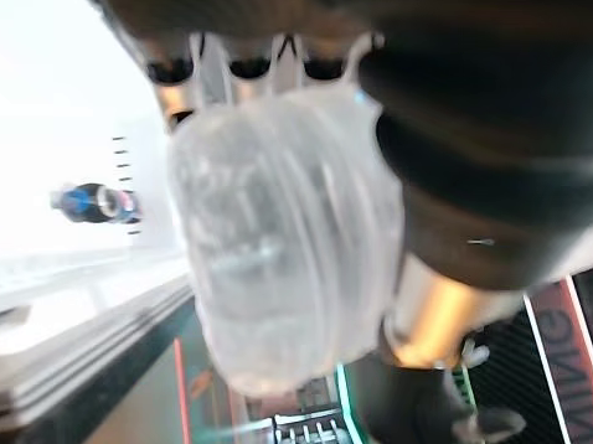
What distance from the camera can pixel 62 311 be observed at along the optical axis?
0.190 meters

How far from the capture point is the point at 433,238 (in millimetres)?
81

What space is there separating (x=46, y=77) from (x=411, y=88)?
0.455 metres

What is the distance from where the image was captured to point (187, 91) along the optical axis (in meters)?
0.128

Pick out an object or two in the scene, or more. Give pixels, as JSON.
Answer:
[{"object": "small dark cola bottle", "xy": [97, 204]}]

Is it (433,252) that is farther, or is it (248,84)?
(248,84)

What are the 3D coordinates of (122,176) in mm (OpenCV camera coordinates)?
(-240, -61, 552)

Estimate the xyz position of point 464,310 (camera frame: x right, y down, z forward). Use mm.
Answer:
(44, 23, 99)

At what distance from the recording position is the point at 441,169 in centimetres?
6.6

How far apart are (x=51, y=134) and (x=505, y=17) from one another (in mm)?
470

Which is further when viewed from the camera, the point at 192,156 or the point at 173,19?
the point at 192,156

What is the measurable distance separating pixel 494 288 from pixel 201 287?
75 mm

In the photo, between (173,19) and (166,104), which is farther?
(166,104)

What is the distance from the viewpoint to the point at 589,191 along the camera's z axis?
0.061 metres

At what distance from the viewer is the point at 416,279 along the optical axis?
10.0 centimetres

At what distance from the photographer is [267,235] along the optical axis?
0.366ft

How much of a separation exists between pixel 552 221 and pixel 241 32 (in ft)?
0.221

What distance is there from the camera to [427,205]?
0.071m
